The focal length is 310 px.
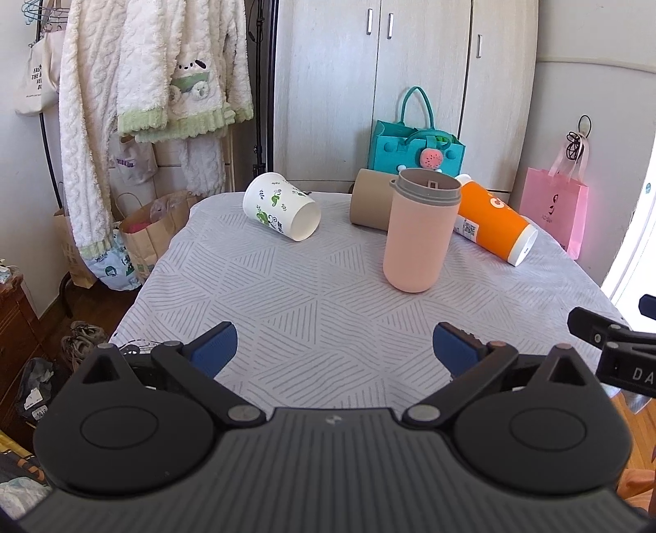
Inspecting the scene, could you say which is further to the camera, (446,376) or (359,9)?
(359,9)

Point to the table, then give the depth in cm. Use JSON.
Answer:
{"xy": [312, 295], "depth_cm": 28.9}

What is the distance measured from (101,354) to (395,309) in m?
0.246

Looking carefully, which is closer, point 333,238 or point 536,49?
point 333,238

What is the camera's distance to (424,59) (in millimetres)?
889

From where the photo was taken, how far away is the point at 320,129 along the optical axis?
3.289 ft

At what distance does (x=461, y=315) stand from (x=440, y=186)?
12.7 cm

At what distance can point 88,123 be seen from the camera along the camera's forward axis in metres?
0.584

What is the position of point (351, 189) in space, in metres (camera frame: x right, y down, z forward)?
(0.073, -0.227, 1.090)

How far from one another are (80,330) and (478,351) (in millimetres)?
1349

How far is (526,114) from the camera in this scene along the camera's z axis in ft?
3.326

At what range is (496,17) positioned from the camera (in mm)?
784

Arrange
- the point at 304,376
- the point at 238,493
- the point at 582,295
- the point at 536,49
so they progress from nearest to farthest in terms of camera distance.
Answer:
1. the point at 238,493
2. the point at 304,376
3. the point at 582,295
4. the point at 536,49

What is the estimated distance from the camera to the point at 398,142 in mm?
853

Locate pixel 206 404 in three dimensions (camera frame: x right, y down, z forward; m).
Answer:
(-0.030, 0.036, 0.061)

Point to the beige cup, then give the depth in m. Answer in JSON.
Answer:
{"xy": [371, 199], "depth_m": 0.376}

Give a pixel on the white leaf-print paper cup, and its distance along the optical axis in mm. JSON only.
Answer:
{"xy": [281, 205], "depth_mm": 349}

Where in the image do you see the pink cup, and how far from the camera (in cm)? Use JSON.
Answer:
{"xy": [420, 230], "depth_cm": 25.9}

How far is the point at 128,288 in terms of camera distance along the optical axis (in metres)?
1.010

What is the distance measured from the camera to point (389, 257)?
0.977 feet

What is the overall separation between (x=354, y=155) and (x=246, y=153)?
490 millimetres
